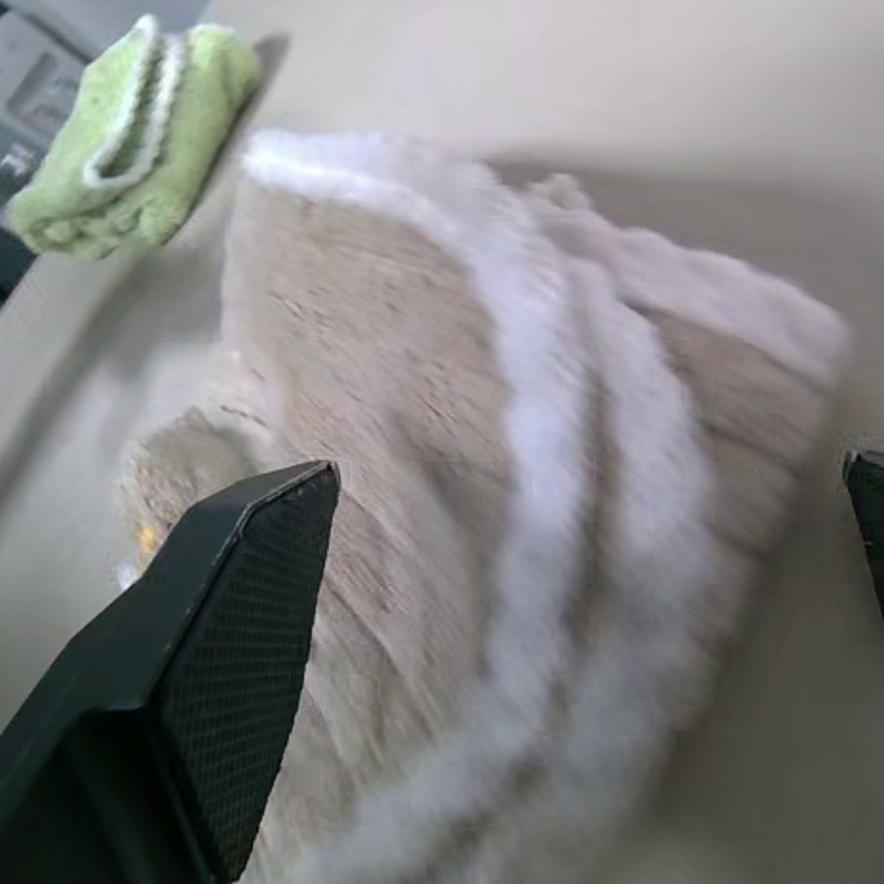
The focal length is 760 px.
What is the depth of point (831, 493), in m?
0.091
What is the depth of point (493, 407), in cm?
10.6
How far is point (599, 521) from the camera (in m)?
0.093
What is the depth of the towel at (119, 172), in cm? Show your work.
True size ≈ 12.8 cm
Endpoints: (74, 254), (202, 25)
Size in the image = sqrt((202 - 74)^2 + (254 - 25)^2) = 262 px
Depth = focal length * true size / size in the image = 760 * 12.8 / 262 = 37.1 cm
